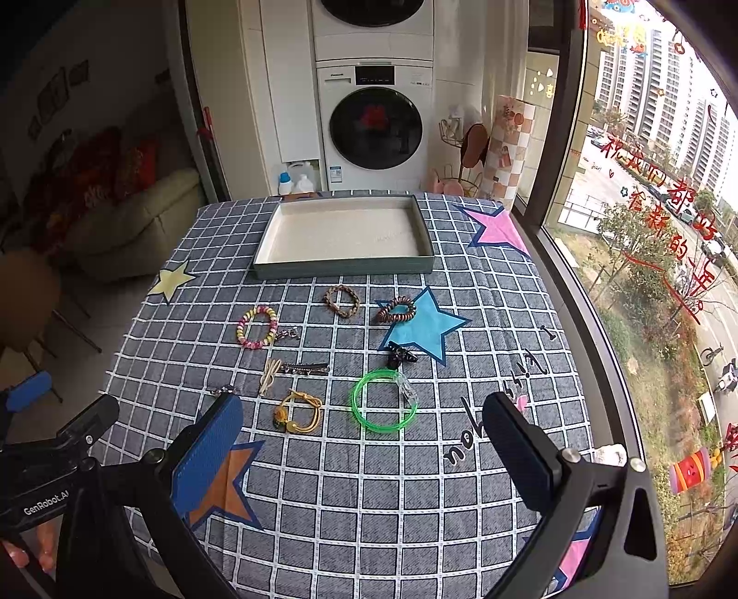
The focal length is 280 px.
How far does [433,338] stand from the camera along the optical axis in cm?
37.5

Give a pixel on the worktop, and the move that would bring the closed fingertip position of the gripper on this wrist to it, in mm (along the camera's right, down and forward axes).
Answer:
(323,484), offset (-41, 145, 134)

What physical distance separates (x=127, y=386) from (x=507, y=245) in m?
0.737

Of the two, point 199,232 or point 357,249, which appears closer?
point 357,249

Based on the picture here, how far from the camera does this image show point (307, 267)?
439 millimetres

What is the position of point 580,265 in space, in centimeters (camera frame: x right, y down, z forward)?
(102.3, -22.9, 102.4)

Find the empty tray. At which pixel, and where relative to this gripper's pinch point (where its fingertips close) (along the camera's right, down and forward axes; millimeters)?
(344, 270), offset (-28, -107, 318)

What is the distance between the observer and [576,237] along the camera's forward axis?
3.844 feet

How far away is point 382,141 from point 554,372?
1446 mm

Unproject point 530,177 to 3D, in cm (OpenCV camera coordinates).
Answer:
(87.0, -70.4, 114.4)

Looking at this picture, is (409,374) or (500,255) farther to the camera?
(500,255)

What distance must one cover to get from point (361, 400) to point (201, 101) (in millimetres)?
1398

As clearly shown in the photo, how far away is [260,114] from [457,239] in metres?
1.195

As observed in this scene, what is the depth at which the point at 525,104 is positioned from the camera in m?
0.728

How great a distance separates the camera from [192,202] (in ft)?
4.082

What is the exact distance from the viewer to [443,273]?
45.5 cm

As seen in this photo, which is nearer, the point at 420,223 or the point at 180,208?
the point at 420,223

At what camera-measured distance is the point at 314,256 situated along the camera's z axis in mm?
486

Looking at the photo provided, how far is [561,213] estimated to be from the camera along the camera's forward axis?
1147 mm
